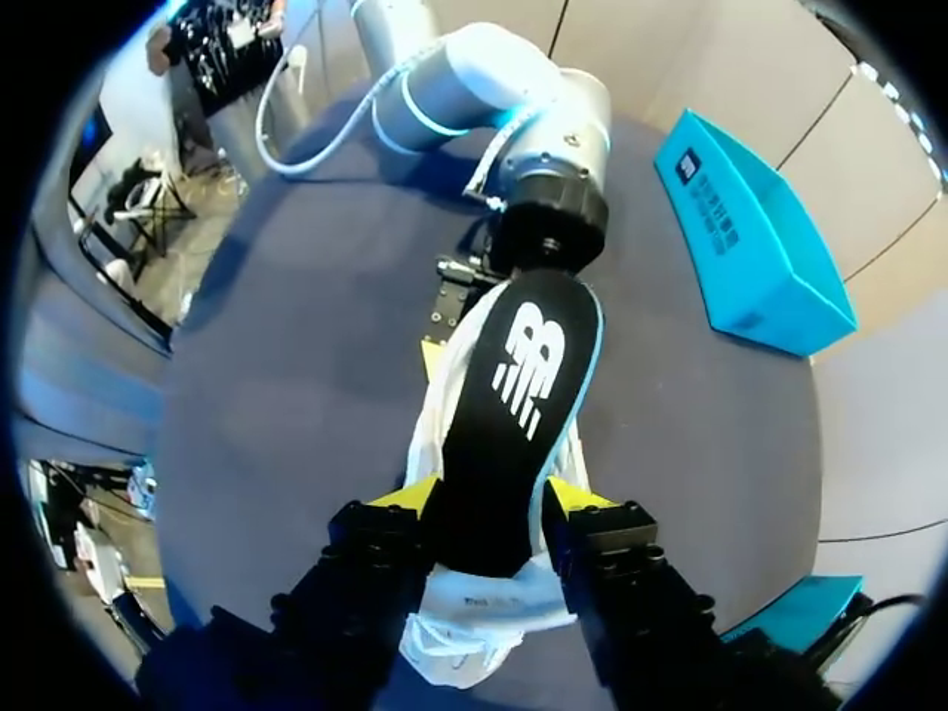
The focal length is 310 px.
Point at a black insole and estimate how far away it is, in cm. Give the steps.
Position in the image: (535, 354)
Opposite edges: (458, 404), (562, 439)
Size in the image = √((562 - 458)² + (439 - 404)²) = 110 px
Physical size ≈ 5.6 cm
Distance = focal length × physical size / size in the image = 310 × 5.6 / 110 = 15.8 cm
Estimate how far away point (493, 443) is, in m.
0.153
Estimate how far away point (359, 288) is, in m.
0.270
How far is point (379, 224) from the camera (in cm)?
29.8
